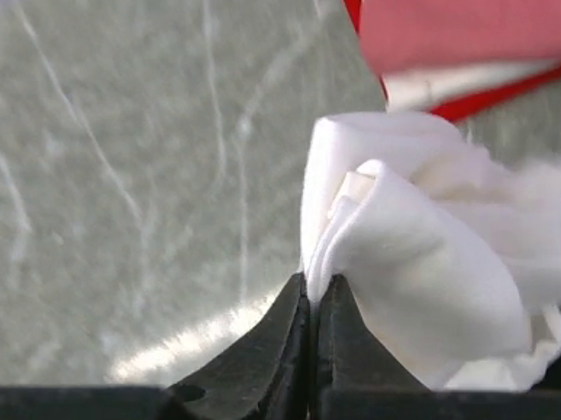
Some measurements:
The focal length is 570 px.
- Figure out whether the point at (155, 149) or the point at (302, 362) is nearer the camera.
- That's the point at (302, 362).
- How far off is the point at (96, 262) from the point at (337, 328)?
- Around 21.0 inches.
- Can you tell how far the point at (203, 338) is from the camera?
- About 21.6 inches from the camera.
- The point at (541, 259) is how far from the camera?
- About 6.1 inches from the camera.
